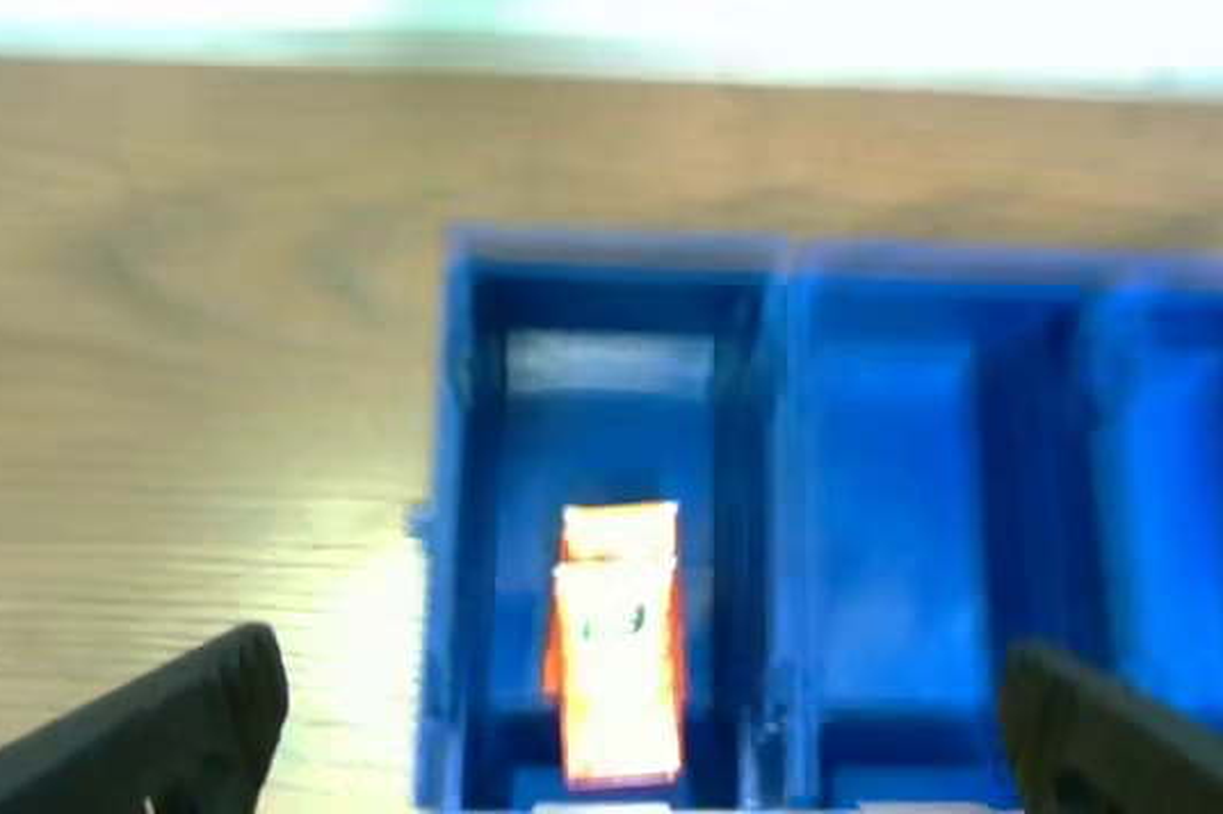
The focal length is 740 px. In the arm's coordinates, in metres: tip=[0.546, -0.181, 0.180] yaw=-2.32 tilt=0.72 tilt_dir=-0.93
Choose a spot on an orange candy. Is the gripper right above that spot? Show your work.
Orange candy: at (621, 644)
Going straight down, the gripper lands at: (587, 624)
Offset right in the picture ≈ 0.011 m
Offset up in the picture ≈ -0.006 m
Picture right, in the arm's axes = (cos(yaw), sin(yaw)) = (cos(-2.32), sin(-2.32)) = (-0.681, -0.732)
Picture up, in the arm's axes = (-sin(yaw), cos(yaw)) = (0.732, -0.681)
Move = offset right × picture right + offset up × picture up = 0.011 × (-0.681, -0.732) + (-0.006) × (0.732, -0.681) = (-0.012, -0.004) m
Target = tip + move = (0.546, -0.181) + (-0.012, -0.004) = (0.534, -0.185) m
Distance to move = √((-0.012)² + (-0.004)²) = 0.013 m
Lined up (within 0.02 m)? 0.013 < 0.02, so yes
